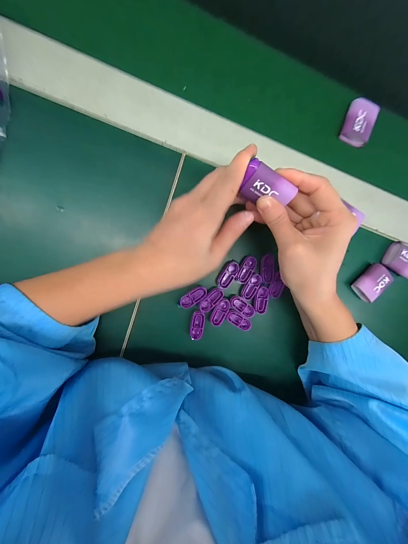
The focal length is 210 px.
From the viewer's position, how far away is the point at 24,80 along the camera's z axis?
20.4cm

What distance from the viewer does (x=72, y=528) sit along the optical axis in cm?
11.9

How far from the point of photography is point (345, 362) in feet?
0.70

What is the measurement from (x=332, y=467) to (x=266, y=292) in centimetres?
16.4

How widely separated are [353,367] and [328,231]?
0.14 metres

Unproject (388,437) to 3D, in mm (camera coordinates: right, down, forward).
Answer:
(167, 150, 192)

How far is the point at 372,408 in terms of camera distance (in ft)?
0.69

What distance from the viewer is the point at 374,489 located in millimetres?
164

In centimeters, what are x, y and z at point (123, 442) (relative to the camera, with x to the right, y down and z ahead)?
(-5.9, 12.4, 15.4)

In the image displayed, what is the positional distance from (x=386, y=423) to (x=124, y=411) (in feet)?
0.79

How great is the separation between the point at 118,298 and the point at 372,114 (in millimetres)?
351

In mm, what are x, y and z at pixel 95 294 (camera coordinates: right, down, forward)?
(-93, 19, 183)

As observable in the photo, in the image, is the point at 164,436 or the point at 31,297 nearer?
the point at 164,436

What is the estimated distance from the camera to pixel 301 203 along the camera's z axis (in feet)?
0.64

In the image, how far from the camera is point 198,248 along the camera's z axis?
0.563 feet

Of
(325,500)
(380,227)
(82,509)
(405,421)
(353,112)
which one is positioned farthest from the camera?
(380,227)

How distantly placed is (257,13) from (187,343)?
0.54m

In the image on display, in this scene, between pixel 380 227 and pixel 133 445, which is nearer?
pixel 133 445

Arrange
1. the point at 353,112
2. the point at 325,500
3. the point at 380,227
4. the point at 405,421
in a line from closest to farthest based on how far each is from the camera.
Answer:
the point at 325,500 → the point at 405,421 → the point at 353,112 → the point at 380,227

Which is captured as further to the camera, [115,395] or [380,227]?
[380,227]

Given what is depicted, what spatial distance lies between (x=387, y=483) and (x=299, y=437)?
2.66 inches

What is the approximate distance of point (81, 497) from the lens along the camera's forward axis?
129 millimetres

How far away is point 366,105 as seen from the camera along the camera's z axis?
250mm
